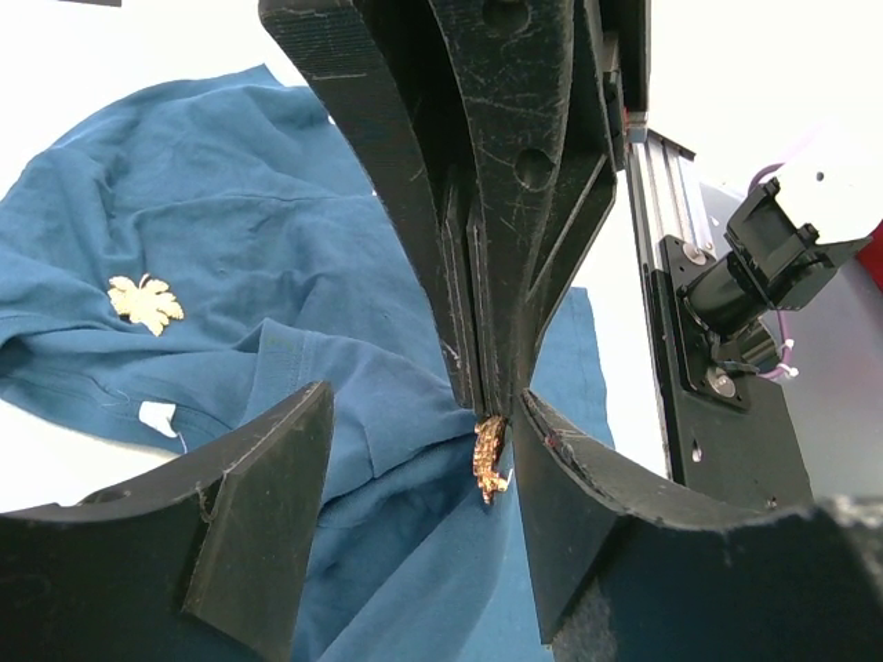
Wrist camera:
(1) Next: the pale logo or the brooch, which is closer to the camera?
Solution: the brooch
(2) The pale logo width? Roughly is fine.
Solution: 5 centimetres
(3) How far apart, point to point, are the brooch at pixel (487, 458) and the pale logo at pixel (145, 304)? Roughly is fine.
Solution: 24 centimetres
